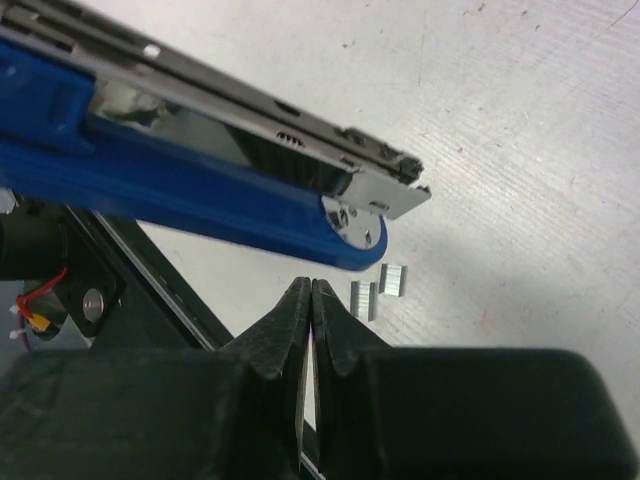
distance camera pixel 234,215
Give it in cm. About 10.5 cm
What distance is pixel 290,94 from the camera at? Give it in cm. About 28.2 cm
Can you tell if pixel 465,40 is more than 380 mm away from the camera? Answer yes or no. No
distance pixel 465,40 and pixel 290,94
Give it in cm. About 12.0 cm
